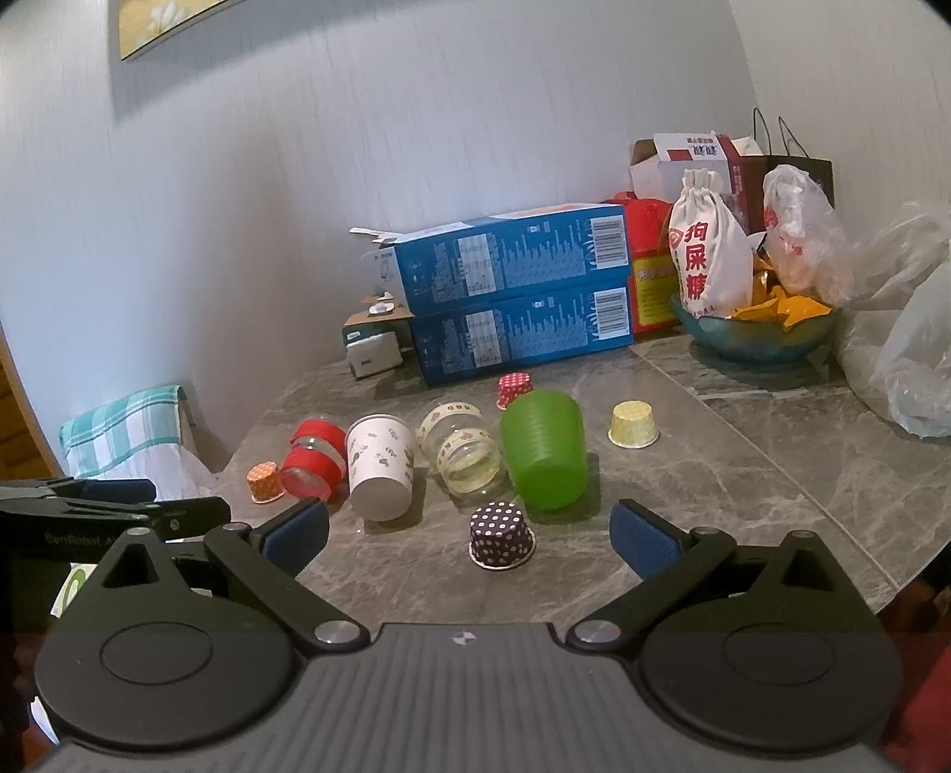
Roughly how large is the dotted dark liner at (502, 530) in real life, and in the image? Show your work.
Actual size ≈ 5.2 cm
Edges: (502, 500), (502, 571)
Size in pixels = 571 - 500 = 71 px
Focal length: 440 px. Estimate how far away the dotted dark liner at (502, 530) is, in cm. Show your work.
Depth = focal length × actual size / size in pixels = 440 × 5.2 / 71 = 32.2 cm
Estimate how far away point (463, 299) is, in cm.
57.9
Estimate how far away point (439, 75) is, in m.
0.66
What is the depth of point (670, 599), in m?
0.06
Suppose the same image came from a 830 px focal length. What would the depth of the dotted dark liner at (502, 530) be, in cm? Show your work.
Depth = focal length × actual size / size in pixels = 830 × 5.2 / 71 = 60.8 cm
